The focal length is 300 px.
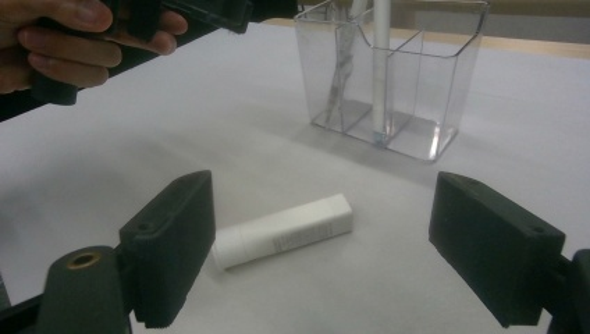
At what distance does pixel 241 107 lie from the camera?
35.3 centimetres

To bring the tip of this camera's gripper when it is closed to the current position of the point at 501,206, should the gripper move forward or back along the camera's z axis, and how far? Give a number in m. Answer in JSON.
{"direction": "back", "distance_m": 0.038}

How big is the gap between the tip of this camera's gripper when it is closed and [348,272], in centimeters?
9.1

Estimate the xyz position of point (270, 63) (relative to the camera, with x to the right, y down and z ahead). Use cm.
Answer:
(-3.5, -15.1, 44.0)

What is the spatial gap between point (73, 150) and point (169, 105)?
118 mm

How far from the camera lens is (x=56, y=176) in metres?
0.303

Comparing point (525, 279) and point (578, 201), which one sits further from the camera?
point (578, 201)

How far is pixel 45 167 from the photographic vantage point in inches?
12.49

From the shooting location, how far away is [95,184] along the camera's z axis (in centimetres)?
28.3

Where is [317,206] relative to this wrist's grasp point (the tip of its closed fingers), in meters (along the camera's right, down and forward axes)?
(0.006, 0.019, 0.082)

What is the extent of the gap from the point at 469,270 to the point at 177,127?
12.75 inches

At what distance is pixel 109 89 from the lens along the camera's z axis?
45.4 cm

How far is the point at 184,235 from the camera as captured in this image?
7.3 centimetres

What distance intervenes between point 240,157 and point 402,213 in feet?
0.495

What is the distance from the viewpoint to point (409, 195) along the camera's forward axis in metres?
0.216

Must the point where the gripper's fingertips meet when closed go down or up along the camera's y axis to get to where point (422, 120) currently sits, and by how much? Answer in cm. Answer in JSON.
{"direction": "up", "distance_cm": 4.0}

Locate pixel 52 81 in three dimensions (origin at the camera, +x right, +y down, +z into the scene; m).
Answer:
(-0.152, -0.054, 0.188)

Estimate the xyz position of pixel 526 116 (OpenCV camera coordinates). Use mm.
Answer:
(205, -45, 265)

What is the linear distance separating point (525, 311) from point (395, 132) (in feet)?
0.608

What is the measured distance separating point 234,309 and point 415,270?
10.7 cm

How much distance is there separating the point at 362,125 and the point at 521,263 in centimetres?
20.3

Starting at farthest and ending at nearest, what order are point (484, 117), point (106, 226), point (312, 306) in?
point (484, 117) → point (106, 226) → point (312, 306)

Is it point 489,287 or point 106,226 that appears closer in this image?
point 489,287

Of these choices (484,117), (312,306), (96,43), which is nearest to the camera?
(312,306)

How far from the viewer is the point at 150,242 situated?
61 millimetres

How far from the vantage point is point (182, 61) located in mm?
499

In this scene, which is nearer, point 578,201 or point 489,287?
point 489,287
